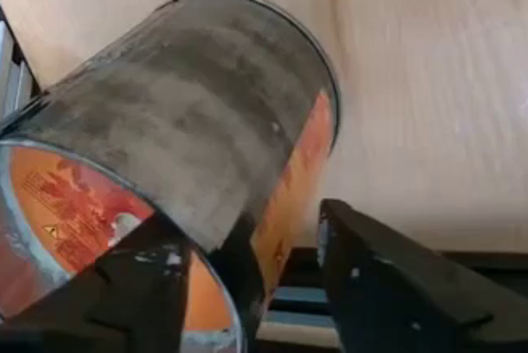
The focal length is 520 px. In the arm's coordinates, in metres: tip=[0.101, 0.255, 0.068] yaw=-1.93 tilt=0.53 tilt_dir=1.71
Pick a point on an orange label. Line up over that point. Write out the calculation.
Orange label: at (292, 195)
Where the gripper would land: (252, 221)
Gap right in the image ≈ 0.001 m
Gap up in the image ≈ -0.009 m (as if seen from straight overhead; perspective puts the point's pixel above the landing spot)
Image right, in the arm's axes = (cos(yaw), sin(yaw)) = (cos(-1.93), sin(-1.93)) = (-0.352, -0.936)
Image up, in the arm's axes = (-sin(yaw), cos(yaw)) = (0.936, -0.352)
Move = gap right × image right + gap up × image up = 0.001 × (-0.352, -0.936) + (-0.009) × (0.936, -0.352) = (-0.009, 0.002) m
Goal = tip + move = (0.101, 0.255) + (-0.009, 0.002) = (0.092, 0.257) m
Distance to move = √((-0.009)² + 0.002²) = 0.009 m
Lined up before moving (within 0.02 m)? 0.009 < 0.02, so yes
